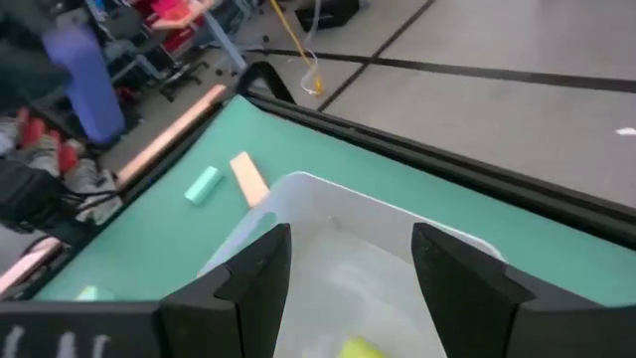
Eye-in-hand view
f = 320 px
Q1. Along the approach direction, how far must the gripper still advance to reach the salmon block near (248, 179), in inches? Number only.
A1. 11.9

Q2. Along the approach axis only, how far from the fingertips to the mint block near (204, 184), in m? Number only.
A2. 0.339

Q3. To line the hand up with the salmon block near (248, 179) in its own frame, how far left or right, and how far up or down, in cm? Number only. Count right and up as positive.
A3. (-10.5, -9.3)

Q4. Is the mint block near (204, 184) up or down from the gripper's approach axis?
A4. down

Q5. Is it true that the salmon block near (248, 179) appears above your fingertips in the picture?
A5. yes

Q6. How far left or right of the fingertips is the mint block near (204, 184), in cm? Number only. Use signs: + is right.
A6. -17.9

